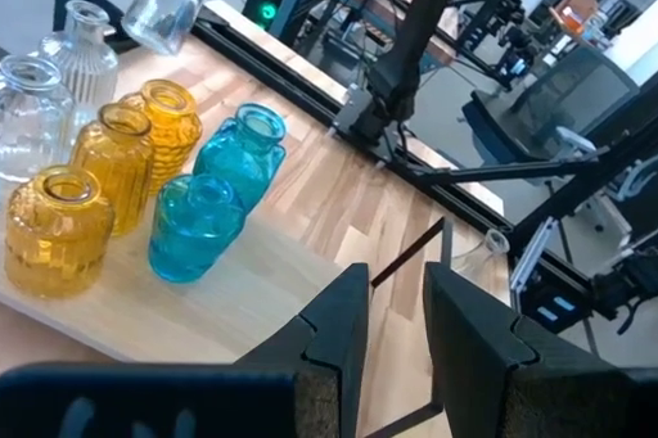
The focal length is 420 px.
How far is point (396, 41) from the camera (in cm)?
65.0
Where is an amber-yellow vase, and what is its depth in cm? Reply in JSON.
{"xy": [59, 212], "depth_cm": 25.7}
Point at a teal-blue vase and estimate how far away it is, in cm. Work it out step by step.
Pixel: (242, 154)
Edge pixels: (217, 130), (276, 172)
Size in the image = √((276 - 217)² + (172 - 130)²) = 72 px
Actual size ≈ 6.2 cm
Distance = focal length × actual size / size in the image = 420 × 6.2 / 72 = 36.2 cm
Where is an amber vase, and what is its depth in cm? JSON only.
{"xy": [113, 147], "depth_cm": 30.3}
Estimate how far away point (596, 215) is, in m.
4.179
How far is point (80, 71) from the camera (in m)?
0.346
